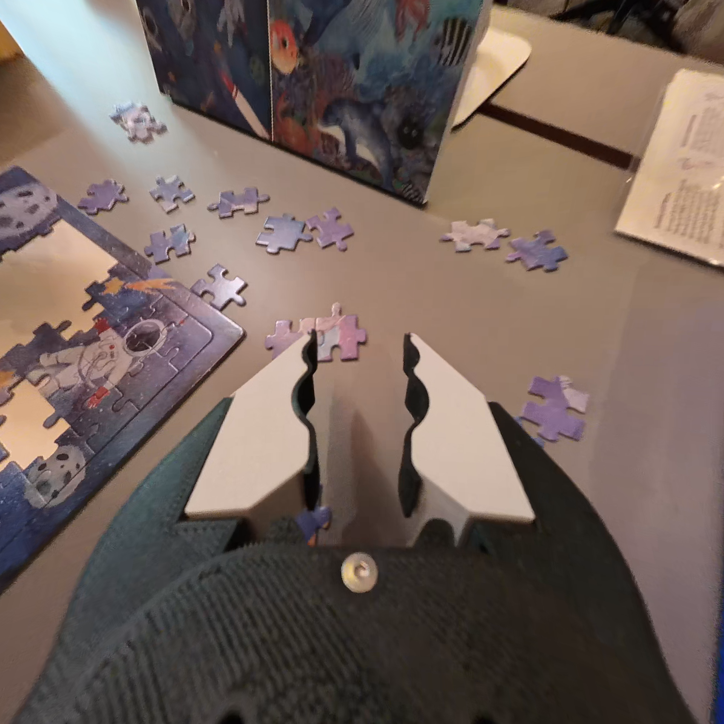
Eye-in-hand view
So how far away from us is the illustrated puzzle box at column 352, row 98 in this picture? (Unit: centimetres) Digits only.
21.6
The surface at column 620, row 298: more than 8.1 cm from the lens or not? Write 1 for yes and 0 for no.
1
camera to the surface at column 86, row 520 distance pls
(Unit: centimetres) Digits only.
16.3
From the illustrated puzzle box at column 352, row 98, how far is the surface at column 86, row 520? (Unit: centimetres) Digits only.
31.1
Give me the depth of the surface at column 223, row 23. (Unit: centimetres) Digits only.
23.4
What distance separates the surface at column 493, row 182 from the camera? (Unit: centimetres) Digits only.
24.2
